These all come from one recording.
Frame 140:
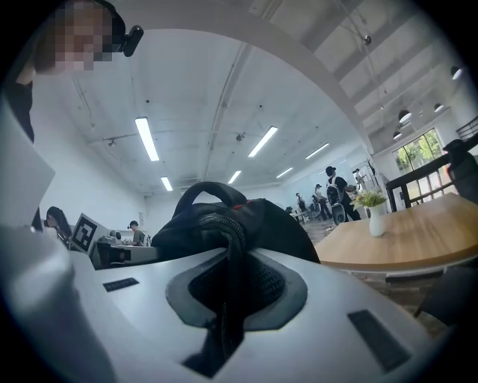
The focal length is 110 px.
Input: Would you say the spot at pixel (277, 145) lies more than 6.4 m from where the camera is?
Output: No.
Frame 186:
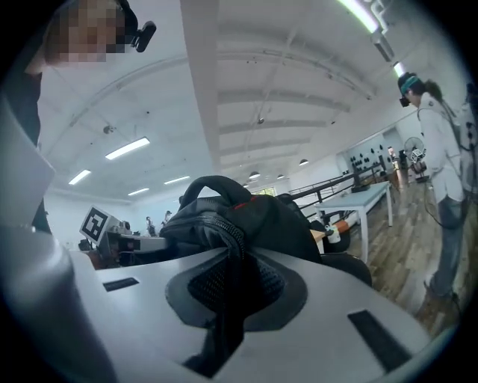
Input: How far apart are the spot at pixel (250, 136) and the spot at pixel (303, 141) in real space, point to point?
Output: 3.67 m.
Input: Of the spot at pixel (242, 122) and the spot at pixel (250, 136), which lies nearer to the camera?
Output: The spot at pixel (242, 122).
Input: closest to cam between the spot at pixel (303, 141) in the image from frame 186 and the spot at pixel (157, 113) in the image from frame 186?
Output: The spot at pixel (157, 113) in the image from frame 186.
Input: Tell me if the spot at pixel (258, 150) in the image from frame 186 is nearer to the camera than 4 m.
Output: No.
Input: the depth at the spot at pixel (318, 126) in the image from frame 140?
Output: 3.70 m.
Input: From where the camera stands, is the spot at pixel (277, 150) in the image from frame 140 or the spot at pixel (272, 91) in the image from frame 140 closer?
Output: The spot at pixel (272, 91) in the image from frame 140.
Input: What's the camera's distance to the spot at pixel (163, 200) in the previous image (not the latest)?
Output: 4.81 m.
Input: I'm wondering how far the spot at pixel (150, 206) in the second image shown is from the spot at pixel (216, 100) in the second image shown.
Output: 6.24 m.
